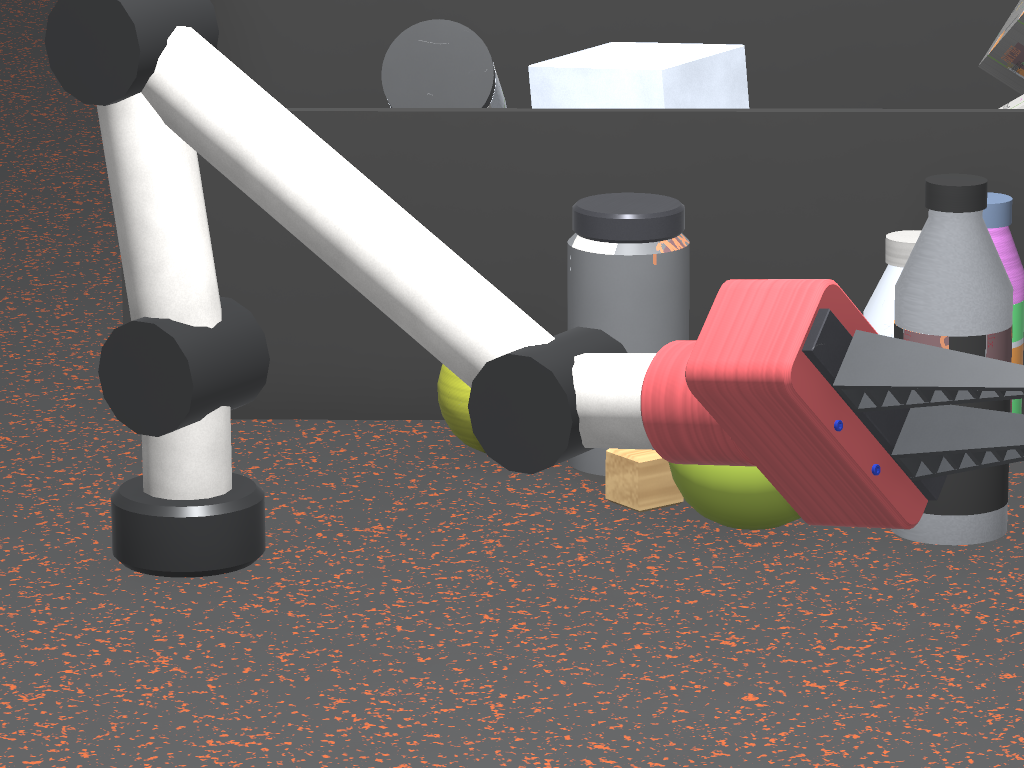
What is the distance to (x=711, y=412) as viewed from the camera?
1802 mm

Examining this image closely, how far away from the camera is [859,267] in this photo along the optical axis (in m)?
2.230

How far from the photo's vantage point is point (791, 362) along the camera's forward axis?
1.758 meters

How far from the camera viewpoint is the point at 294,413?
7.415 feet

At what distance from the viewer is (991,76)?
8.518 feet

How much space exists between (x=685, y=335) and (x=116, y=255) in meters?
0.632

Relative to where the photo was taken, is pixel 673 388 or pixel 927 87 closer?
pixel 673 388

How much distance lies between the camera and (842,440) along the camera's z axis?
5.859 feet

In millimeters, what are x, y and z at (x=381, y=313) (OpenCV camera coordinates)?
(-70, -38, 2245)

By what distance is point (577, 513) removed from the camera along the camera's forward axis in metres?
2.083

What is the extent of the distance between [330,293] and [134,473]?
0.527ft

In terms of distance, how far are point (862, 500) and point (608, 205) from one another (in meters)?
0.346

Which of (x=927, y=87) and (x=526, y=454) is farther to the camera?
(x=927, y=87)

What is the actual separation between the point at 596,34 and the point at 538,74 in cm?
20.6

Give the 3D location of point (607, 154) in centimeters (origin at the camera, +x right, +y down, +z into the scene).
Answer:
(5.1, -12.2, 221.9)

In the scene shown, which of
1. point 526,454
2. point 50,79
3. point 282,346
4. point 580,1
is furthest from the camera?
point 50,79

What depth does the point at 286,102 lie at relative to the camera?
2615mm

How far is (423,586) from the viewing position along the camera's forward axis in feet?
6.447

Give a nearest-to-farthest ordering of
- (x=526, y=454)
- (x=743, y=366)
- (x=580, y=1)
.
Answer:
(x=743, y=366) → (x=526, y=454) → (x=580, y=1)

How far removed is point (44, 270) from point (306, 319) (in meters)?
0.412

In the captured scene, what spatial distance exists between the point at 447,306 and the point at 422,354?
0.342 meters

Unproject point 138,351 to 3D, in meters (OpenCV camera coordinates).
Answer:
(-0.176, -0.015, 1.963)
